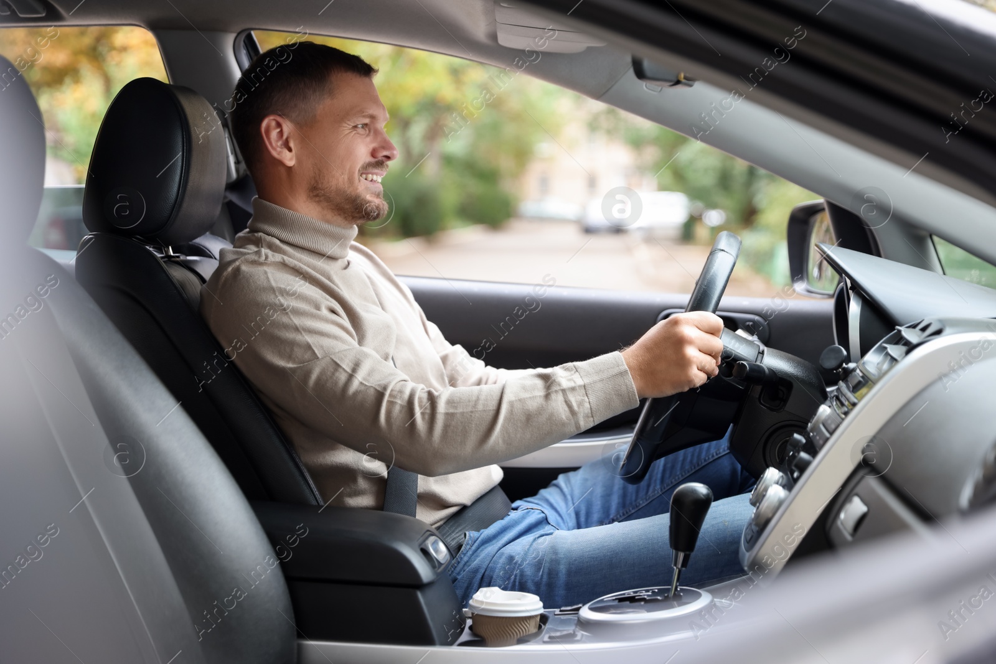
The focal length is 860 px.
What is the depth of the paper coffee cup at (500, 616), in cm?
123.4
